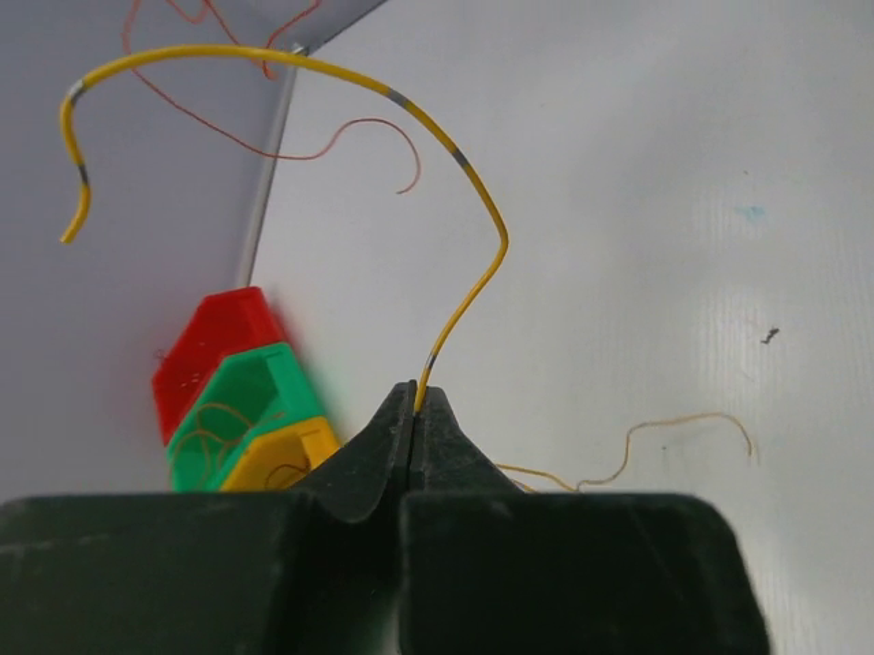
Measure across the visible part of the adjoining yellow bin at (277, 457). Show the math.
True span ≈ 11.6 cm
Edges: (226, 476), (337, 440)
Span in the image = √((337 - 226)² + (476 - 440)²) = 117 px
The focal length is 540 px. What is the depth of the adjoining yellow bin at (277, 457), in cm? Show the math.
Distance = focal length × true span / span in the image = 540 × 11.6 / 117 = 53.5 cm
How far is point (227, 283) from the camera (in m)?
0.769
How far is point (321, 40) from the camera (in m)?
0.851
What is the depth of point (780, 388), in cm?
30.8
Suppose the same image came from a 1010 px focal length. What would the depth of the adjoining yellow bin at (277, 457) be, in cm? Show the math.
Distance = focal length × true span / span in the image = 1010 × 11.6 / 117 = 100.1 cm
